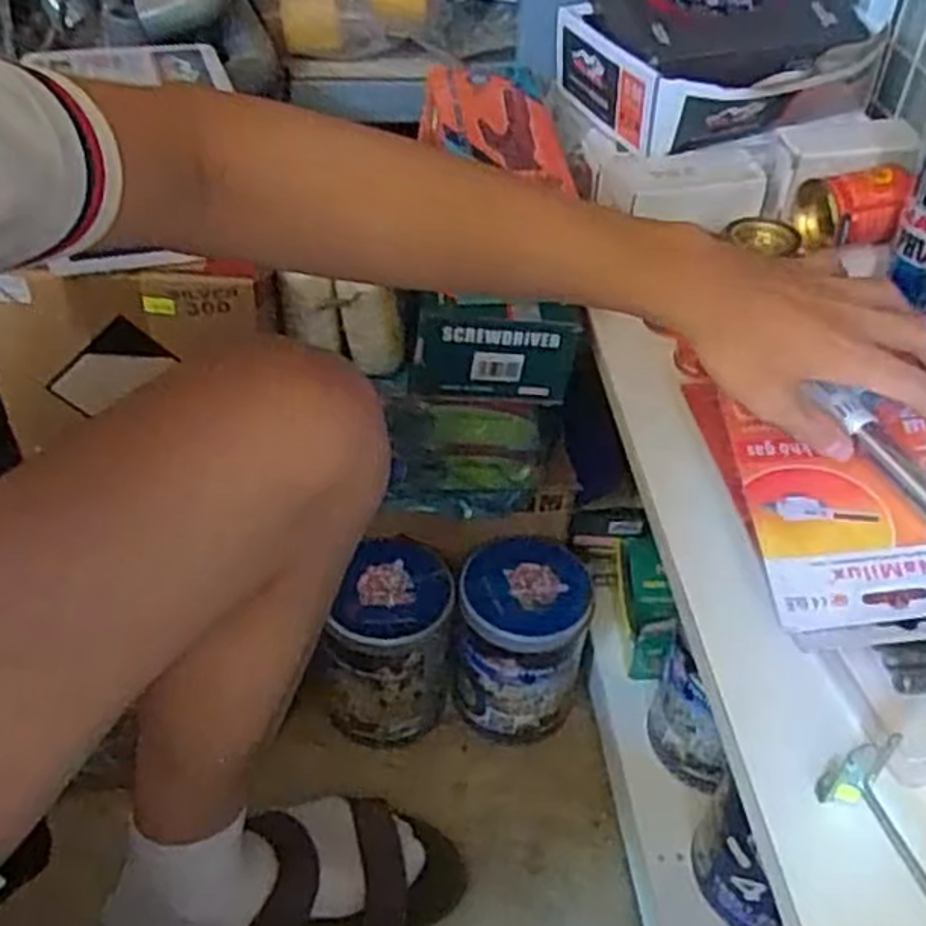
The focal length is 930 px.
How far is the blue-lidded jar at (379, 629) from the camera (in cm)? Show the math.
Edge pixels: (396, 536), (381, 747)
Real size ≈ 19.3 cm
Size in pixels = √((396 - 381)² + (747 - 536)²) = 212 px
Distance = focal length · real size / size in pixels = 930 · 19.3 / 212 = 84.7 cm
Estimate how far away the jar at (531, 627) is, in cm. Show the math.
Edge pixels: (530, 536), (514, 742)
Real size ≈ 19.0 cm
Size in pixels = √((530 - 514)² + (742 - 536)²) = 207 px
Distance = focal length · real size / size in pixels = 930 · 19.0 / 207 = 85.4 cm
